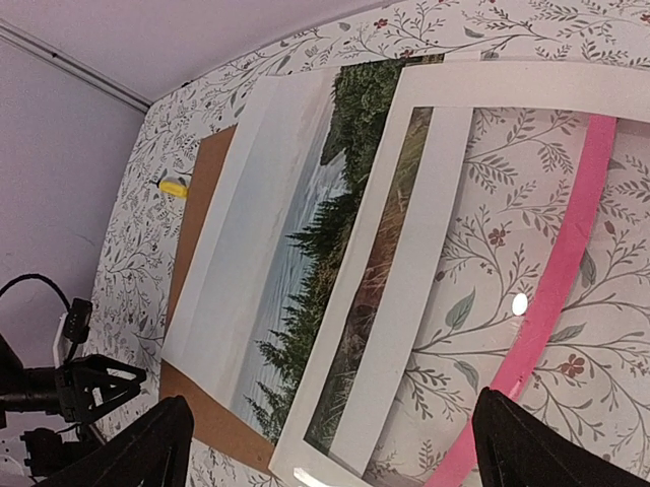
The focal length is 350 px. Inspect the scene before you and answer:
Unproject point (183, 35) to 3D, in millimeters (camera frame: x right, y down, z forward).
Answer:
(-250, -360, 493)

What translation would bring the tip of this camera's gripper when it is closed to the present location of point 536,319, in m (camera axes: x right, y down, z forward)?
(0.127, -0.005, 0.088)

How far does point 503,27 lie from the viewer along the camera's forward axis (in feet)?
0.861

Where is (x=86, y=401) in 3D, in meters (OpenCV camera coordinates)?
(-0.267, 0.178, 0.292)

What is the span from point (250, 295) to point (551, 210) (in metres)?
0.283

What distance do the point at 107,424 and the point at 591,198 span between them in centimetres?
73.3

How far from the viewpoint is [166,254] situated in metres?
0.466

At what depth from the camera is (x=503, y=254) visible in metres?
0.222

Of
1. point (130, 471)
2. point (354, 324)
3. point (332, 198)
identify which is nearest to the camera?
point (130, 471)

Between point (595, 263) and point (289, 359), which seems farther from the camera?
point (289, 359)

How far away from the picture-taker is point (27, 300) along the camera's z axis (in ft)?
1.802

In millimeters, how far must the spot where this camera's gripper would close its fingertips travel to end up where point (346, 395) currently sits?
171

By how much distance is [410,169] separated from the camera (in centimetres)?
27.3

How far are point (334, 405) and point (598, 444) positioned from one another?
0.654 feet

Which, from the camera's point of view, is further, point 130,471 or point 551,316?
point 551,316

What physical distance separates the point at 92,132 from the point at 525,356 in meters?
0.888

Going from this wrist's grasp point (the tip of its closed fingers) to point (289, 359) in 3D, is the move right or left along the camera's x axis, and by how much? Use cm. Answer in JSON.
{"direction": "left", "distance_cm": 3.4}

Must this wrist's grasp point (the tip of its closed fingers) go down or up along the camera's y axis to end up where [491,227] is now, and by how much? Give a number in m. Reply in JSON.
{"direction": "up", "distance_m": 0.062}

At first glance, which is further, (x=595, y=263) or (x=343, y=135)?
(x=343, y=135)

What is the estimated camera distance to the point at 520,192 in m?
0.225

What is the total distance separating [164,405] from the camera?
0.280 ft

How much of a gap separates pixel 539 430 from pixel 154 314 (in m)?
0.490

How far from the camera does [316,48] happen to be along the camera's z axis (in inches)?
15.95

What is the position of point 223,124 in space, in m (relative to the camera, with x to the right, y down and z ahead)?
(-0.151, -0.172, 0.473)

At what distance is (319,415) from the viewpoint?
0.258 metres

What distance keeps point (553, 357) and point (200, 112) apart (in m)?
0.582

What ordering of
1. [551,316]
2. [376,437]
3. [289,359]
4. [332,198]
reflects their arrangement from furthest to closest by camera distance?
[332,198], [289,359], [376,437], [551,316]
